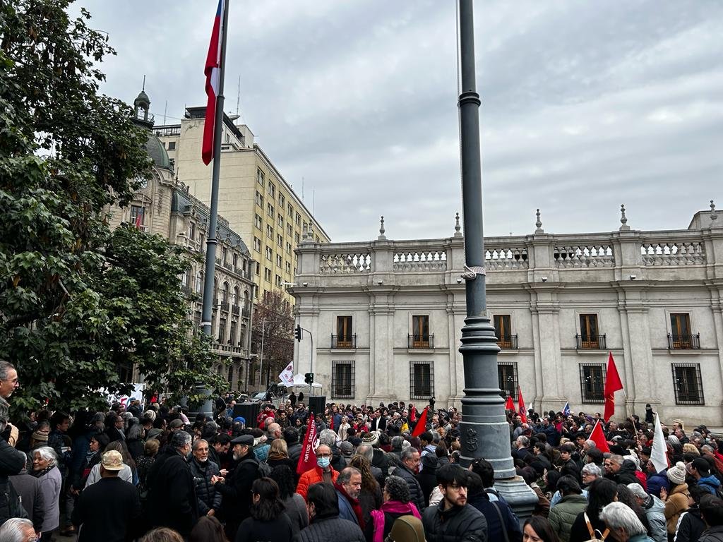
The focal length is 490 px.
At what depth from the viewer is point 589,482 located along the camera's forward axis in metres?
5.86

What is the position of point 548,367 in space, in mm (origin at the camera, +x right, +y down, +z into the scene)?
(9629, 4969, 25188)

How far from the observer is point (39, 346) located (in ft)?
25.2

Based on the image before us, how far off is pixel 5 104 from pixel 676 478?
35.2 ft

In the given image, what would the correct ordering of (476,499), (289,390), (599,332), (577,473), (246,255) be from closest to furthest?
(476,499) → (577,473) → (599,332) → (289,390) → (246,255)

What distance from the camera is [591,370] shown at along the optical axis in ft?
82.5

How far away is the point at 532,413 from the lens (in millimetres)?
18969

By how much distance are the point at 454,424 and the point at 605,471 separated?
781 cm

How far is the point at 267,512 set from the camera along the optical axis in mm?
4184

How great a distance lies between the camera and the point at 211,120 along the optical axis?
41.1 ft

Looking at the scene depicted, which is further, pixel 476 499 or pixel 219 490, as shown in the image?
pixel 219 490

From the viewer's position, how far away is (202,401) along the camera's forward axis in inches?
436

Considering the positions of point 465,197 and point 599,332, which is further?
point 599,332

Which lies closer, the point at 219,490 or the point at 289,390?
the point at 219,490

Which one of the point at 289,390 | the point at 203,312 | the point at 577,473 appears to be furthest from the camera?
the point at 289,390

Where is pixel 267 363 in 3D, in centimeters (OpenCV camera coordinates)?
(-1114, 1089, 5775)

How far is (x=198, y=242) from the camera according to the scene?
4522 cm

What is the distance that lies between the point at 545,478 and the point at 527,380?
2004 cm

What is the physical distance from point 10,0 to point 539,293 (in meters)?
24.2

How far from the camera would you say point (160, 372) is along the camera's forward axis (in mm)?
10984

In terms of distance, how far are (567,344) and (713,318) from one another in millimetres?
7113

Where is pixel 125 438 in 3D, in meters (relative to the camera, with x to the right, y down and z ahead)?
(-4.13, 2.93, 8.55)

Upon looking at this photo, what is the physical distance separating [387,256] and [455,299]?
14.7ft
